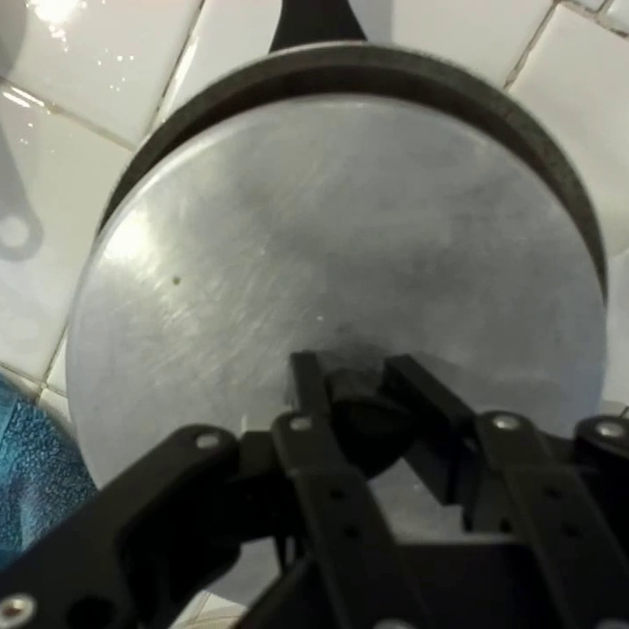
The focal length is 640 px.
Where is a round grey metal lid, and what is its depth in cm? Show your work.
Position in the image: (342, 230)
Endpoints: (74, 305), (585, 249)
Size in the image = √((585 - 74)² + (305 - 249)²) = 514 px
Real size ≈ 13.0 cm
Distance from the camera = focal length · real size / size in the image = 640 · 13.0 / 514 = 16.2 cm
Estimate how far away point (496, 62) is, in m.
0.23
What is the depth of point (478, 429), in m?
0.12
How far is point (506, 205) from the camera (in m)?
0.15
